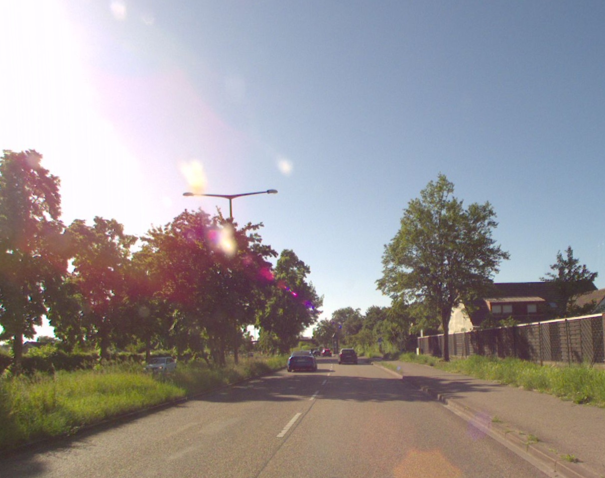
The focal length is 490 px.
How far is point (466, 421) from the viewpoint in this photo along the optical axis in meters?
8.97

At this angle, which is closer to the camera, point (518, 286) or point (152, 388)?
point (152, 388)

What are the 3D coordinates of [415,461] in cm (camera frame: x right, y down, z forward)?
(149, 285, 584)

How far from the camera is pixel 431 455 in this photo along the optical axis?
243 inches

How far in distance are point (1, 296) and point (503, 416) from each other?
30769mm

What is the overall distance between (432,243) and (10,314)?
25127 mm

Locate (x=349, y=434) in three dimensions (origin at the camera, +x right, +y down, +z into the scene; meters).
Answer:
(0.84, 3.37, 8.12)

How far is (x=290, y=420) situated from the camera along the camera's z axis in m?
9.83

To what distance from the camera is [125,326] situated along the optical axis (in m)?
46.0

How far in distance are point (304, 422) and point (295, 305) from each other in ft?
162

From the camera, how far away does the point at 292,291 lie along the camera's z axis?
191 feet

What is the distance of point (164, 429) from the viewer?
942cm

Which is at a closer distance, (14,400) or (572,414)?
(572,414)

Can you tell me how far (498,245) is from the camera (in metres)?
33.0

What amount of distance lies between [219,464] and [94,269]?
41.8m

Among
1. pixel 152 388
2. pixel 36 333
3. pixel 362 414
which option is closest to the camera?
pixel 362 414

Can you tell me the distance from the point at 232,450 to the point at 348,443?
70.6 inches

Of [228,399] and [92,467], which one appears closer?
[92,467]

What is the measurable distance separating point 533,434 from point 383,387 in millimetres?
11532

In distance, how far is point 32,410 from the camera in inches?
349

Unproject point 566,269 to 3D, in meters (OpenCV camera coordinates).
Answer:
(13.81, 1.43, 24.19)

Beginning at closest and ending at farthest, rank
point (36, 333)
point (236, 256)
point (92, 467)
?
point (92, 467) → point (236, 256) → point (36, 333)

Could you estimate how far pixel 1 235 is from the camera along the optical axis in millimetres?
32443
